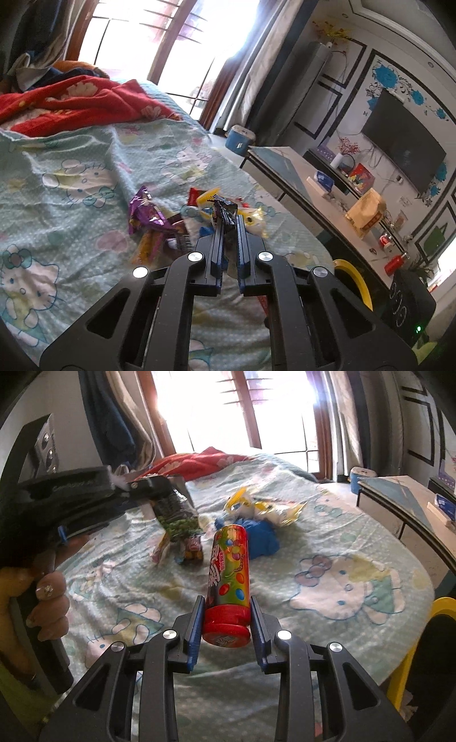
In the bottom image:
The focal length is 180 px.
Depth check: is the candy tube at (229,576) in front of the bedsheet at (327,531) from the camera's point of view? Yep
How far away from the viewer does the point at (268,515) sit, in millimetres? 193 millimetres
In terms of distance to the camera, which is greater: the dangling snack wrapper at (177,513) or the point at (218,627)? The dangling snack wrapper at (177,513)
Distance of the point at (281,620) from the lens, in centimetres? 12 centimetres
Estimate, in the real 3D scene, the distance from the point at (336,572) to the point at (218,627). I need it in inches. 5 inches
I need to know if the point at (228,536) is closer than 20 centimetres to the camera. Yep
